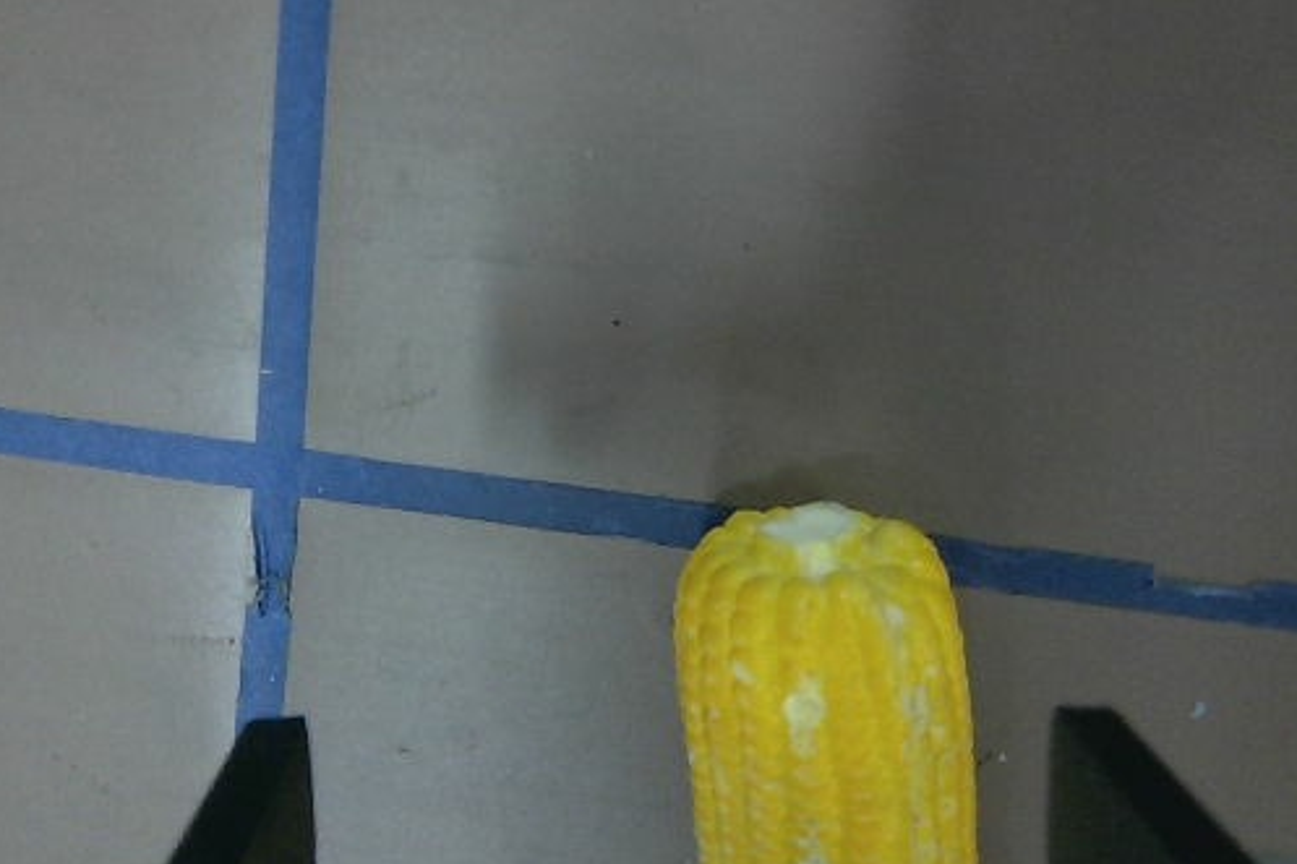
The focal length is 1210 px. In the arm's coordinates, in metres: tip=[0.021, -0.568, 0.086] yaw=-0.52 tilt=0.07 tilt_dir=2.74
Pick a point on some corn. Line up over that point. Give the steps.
Corn: pixel (815, 617)
Where the gripper would land: (669, 596)
Gap right in the picture ≈ 0.024 m
Gap up in the picture ≈ 0.002 m
Picture right, in the arm's axes = (cos(yaw), sin(yaw)) = (cos(-0.52), sin(-0.52)) = (0.868, -0.497)
Picture up, in the arm's axes = (-sin(yaw), cos(yaw)) = (0.497, 0.868)
Move = gap right × picture right + gap up × picture up = 0.024 × (0.868, -0.497) + 0.002 × (0.497, 0.868) = (0.022, -0.010) m
Goal = tip + move = (0.021, -0.568) + (0.022, -0.010) = (0.043, -0.578) m
Length of the move = √(0.022² + (-0.010)²) = 0.024 m
Already lined up (within 0.02 m)? 0.024 ≥ 0.02, so no
